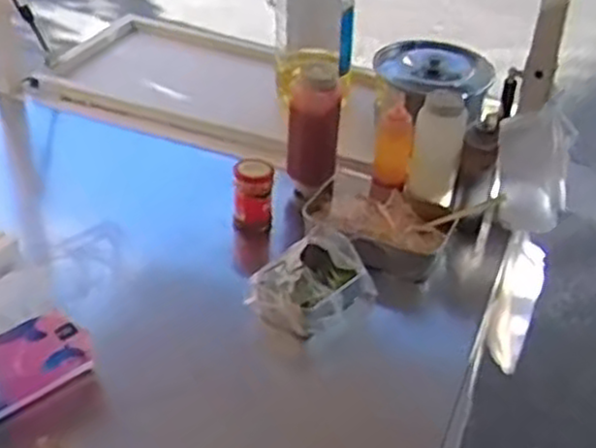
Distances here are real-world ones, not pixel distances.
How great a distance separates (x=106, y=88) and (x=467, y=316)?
0.869m

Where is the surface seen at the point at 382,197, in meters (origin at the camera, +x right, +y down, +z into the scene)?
(0.136, -0.043, 1.234)

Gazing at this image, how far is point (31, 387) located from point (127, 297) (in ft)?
0.806

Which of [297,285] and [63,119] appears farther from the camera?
[63,119]

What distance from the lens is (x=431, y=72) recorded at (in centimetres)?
140.1

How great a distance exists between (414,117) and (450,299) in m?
0.293

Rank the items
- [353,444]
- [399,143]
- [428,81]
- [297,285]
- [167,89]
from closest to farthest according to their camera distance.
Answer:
[297,285] → [353,444] → [399,143] → [428,81] → [167,89]

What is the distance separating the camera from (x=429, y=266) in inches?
45.62

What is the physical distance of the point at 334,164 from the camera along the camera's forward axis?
4.269 ft

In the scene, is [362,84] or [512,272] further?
[362,84]

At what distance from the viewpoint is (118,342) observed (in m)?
1.100

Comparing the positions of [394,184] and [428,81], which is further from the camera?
[428,81]

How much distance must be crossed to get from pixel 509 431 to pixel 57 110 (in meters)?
1.316

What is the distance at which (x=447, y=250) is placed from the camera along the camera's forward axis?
1199 millimetres

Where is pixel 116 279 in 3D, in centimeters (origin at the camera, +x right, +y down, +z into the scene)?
(-26.1, 8.1, 113.5)

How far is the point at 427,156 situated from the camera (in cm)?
121.4

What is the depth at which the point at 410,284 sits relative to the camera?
1157 millimetres

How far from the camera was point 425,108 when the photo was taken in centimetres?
115.7

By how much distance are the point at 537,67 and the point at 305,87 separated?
13.72 inches

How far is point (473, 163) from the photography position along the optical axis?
119.9cm

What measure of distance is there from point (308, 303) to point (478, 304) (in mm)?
373

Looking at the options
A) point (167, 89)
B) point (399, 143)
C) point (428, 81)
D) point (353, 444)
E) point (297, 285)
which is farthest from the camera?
point (167, 89)

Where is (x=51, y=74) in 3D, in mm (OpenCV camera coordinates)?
(-486, -296, 1584)
